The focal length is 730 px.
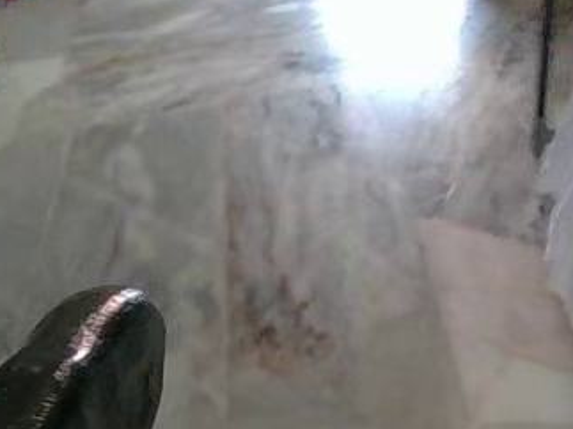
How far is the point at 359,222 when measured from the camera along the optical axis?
3.852 ft

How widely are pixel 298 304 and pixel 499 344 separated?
297 millimetres

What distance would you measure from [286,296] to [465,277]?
0.884 feet

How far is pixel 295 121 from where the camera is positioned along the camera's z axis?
4.677 ft

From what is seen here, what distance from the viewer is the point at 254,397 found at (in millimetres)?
942

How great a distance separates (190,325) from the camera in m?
1.058

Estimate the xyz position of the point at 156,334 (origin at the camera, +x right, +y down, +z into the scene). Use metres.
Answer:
(-0.018, 0.017, 0.100)

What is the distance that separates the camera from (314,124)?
1406 mm

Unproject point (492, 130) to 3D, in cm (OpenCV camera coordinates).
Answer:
(38.0, -15.4, 131.1)

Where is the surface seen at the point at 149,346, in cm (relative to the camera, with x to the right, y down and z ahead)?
(-1.8, 1.8, 9.5)

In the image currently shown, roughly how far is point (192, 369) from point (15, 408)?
95.2 cm

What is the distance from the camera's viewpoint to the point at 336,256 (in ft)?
3.686

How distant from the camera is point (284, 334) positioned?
1.016 metres

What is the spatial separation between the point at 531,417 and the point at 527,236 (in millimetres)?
331

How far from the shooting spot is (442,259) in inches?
42.60

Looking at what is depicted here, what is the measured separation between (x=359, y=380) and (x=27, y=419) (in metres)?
0.903

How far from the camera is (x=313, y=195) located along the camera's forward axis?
124.2 cm
